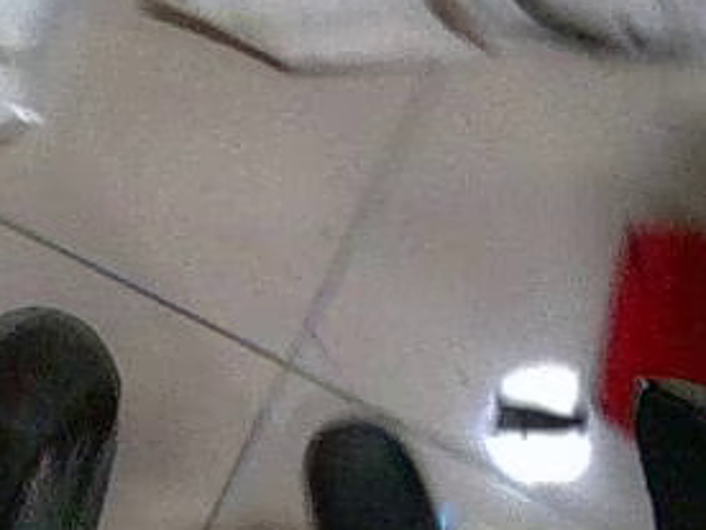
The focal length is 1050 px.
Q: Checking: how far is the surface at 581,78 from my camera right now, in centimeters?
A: roughly 66.3 cm
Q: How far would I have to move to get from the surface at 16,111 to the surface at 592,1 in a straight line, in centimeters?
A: roughly 35.1 cm
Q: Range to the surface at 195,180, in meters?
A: roughly 0.649 m
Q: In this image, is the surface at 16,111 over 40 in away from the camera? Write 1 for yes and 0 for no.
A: 0
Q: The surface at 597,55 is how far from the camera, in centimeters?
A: roughly 66.3 cm
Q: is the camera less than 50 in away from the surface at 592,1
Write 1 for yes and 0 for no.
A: 1
